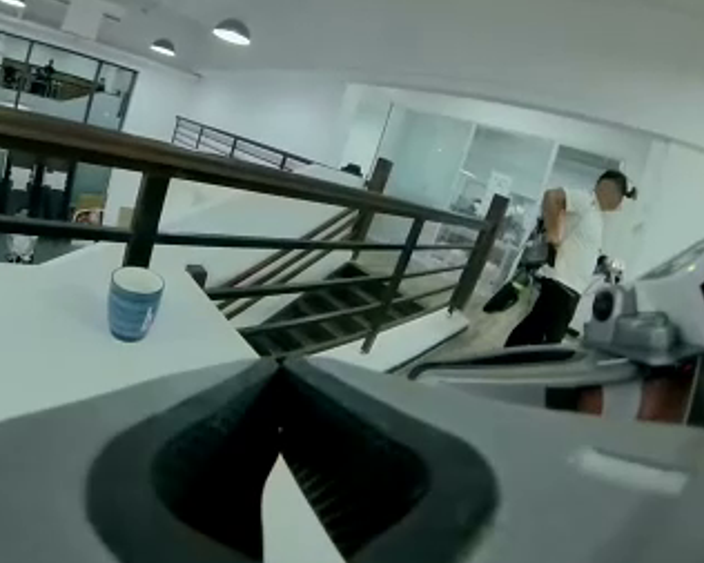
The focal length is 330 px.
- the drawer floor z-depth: not in view
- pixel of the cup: (139, 301)
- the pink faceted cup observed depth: not in this picture
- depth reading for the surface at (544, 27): 312cm
